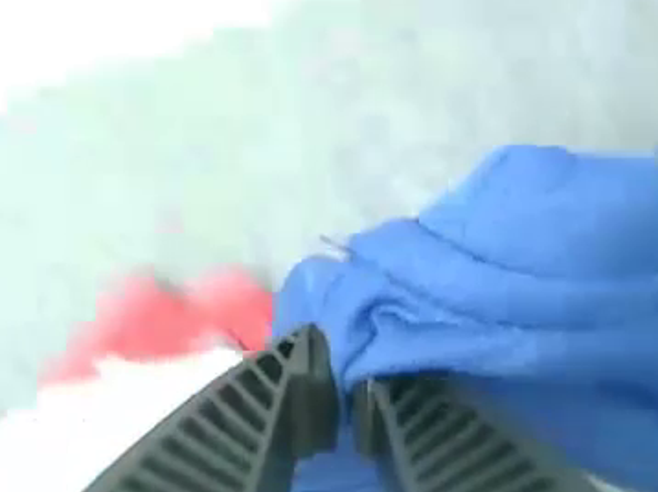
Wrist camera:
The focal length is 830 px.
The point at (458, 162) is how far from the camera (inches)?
15.9
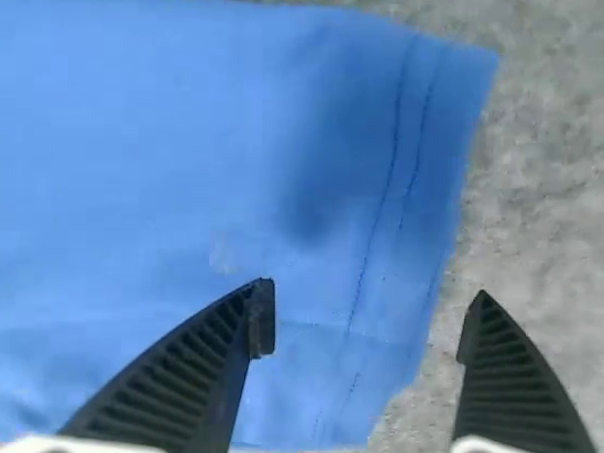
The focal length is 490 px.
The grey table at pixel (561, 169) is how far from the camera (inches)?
6.1
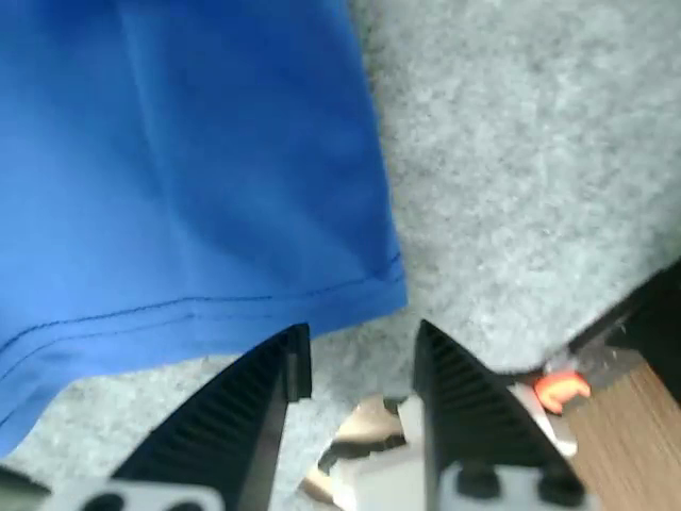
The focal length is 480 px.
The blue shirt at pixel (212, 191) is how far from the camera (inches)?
4.7
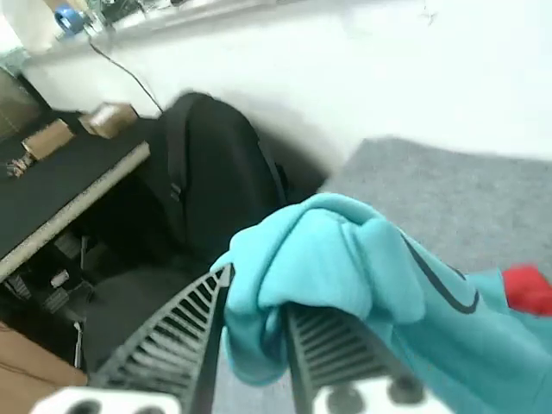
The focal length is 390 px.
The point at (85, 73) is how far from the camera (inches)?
49.8
